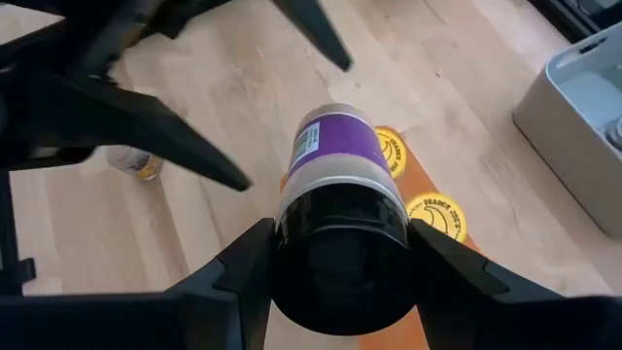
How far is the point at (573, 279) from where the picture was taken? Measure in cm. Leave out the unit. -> 30.6
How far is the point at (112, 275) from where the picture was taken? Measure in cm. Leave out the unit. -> 34.8
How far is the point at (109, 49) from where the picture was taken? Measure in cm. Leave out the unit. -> 12.6
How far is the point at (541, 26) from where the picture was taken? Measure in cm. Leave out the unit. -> 40.5
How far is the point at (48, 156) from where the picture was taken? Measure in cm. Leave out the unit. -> 13.9
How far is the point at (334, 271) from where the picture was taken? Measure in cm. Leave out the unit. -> 8.6
